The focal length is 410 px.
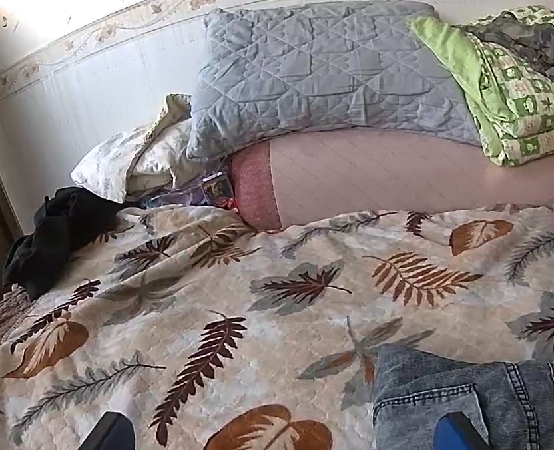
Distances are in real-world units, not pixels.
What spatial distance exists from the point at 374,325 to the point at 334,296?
0.087 meters

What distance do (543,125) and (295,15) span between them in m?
0.577

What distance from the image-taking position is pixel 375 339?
0.475 metres

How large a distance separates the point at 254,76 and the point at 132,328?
54.3 cm

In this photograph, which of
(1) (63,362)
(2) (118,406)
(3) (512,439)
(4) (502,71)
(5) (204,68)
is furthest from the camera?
(5) (204,68)

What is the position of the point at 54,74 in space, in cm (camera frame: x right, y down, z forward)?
(-67.7, -50.0, 108.4)

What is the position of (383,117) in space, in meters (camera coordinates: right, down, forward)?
(0.202, -0.214, 0.760)

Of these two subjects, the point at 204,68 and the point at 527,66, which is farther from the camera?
the point at 204,68

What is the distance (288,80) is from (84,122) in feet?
2.321

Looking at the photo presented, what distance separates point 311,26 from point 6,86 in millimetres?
1007

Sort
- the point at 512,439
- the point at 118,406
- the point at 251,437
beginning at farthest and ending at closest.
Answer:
the point at 118,406, the point at 251,437, the point at 512,439

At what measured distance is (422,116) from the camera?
0.737 meters

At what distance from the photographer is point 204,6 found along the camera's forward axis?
97.0cm

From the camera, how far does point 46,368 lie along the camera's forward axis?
1.652 feet

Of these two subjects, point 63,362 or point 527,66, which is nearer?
point 63,362

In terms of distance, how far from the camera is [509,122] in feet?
2.079

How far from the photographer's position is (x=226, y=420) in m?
0.393

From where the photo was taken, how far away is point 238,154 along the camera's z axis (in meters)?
0.870

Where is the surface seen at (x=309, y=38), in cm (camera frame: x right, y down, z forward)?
(6.9, -41.1, 82.9)

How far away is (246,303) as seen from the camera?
1.945 feet

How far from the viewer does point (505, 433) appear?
0.829 feet

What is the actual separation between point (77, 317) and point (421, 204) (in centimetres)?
66.3

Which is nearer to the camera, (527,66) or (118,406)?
(118,406)
